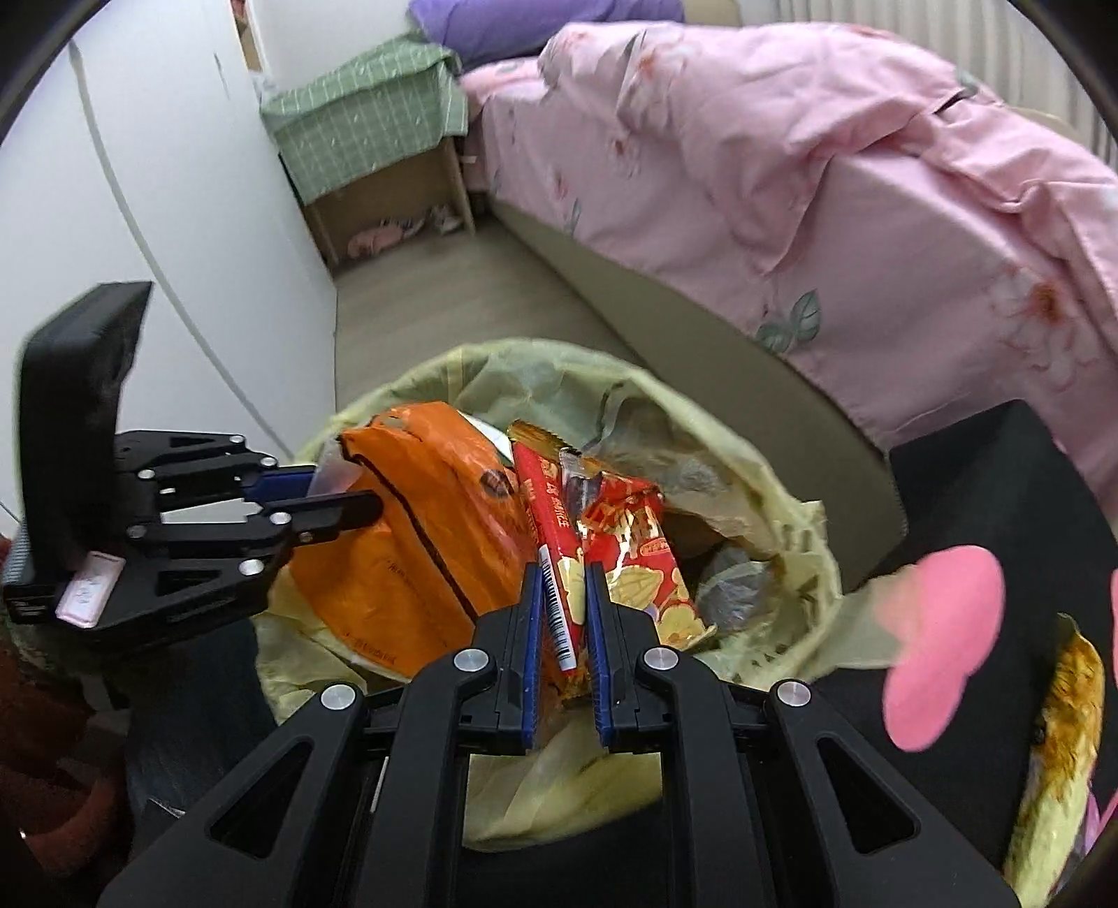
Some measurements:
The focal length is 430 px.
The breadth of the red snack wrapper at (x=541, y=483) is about 1.2 centimeters.
